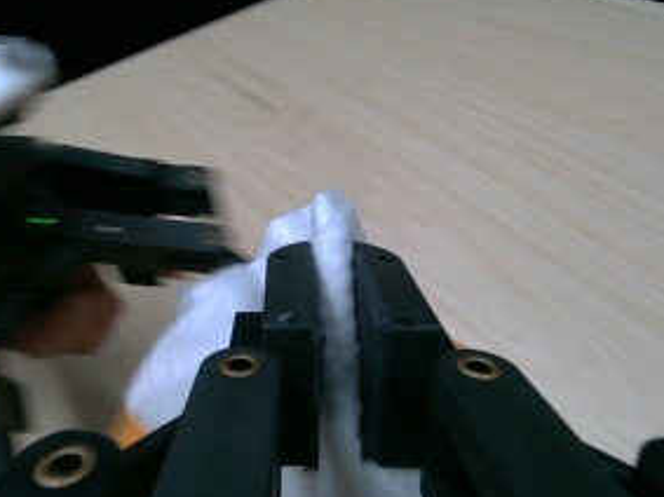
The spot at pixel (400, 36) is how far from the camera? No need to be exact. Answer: 48 cm
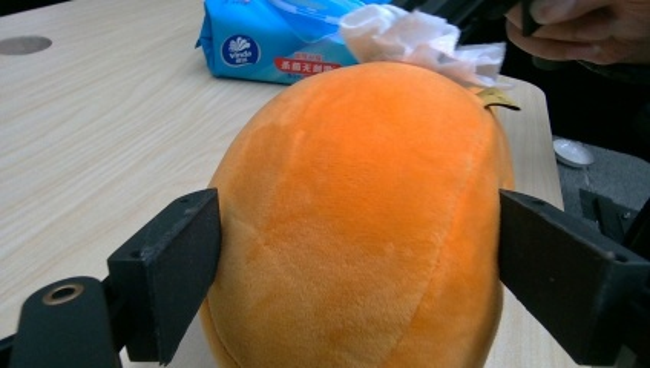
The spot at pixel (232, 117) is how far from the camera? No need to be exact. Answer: 28 cm
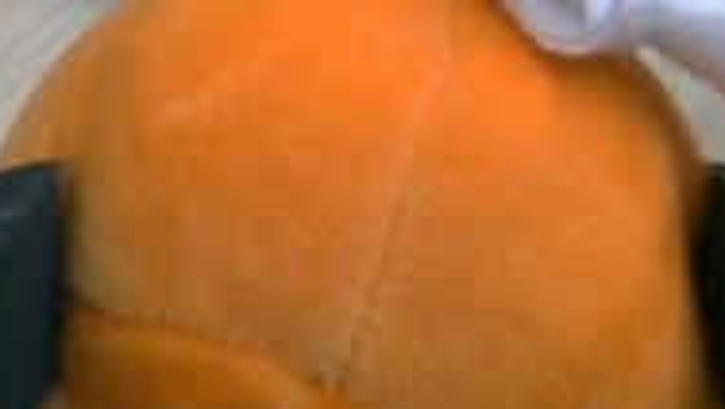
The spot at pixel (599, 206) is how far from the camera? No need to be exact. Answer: 9 cm
